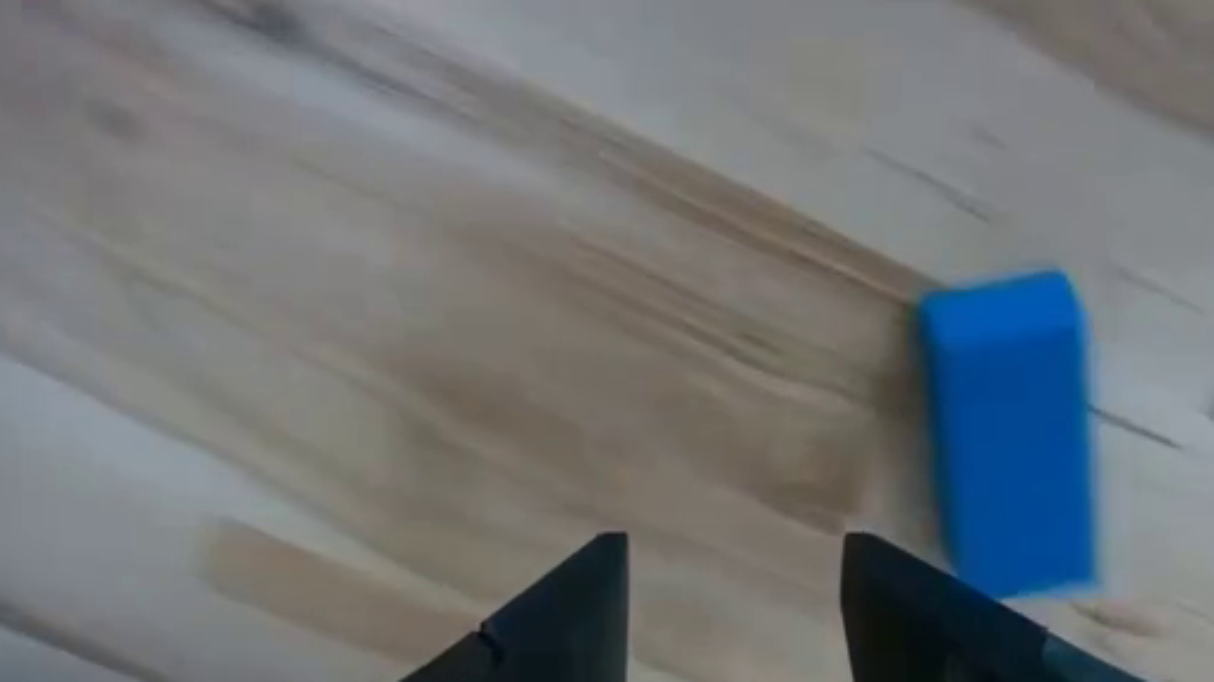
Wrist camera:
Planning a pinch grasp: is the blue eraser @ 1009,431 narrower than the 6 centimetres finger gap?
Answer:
Yes.
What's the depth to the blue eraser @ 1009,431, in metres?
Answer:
0.120 metres.
